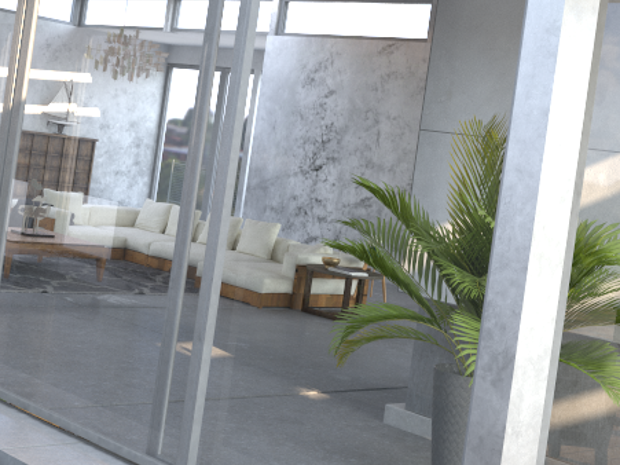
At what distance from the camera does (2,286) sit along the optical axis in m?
6.48

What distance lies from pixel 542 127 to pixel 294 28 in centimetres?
142

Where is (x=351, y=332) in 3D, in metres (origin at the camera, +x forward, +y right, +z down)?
(4.79, 0.16, 0.39)

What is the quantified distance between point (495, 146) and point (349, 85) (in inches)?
30.7

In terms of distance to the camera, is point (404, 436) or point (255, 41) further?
point (255, 41)

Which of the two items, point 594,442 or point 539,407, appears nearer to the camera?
point 539,407

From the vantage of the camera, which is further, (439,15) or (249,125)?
(249,125)

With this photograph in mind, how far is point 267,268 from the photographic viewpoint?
5.15 meters

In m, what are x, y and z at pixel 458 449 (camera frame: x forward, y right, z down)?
(4.39, 0.53, 0.77)

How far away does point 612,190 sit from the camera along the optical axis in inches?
177

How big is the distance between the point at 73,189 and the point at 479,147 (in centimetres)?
245

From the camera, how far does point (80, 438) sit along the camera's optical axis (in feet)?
19.2

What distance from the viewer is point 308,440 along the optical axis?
4927mm

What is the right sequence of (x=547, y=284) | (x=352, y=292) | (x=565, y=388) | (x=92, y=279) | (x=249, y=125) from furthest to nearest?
(x=92, y=279), (x=249, y=125), (x=352, y=292), (x=565, y=388), (x=547, y=284)

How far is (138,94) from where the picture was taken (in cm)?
572

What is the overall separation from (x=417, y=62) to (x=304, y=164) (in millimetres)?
699

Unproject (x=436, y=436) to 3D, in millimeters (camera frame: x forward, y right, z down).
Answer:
(4468, 457, 734)

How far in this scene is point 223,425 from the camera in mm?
5295

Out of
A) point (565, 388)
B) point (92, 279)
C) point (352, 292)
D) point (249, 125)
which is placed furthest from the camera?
point (92, 279)

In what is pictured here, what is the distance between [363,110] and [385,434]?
125cm

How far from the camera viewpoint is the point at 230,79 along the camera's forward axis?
524 cm

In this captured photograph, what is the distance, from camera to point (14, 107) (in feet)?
21.3

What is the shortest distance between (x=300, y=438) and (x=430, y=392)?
708 mm
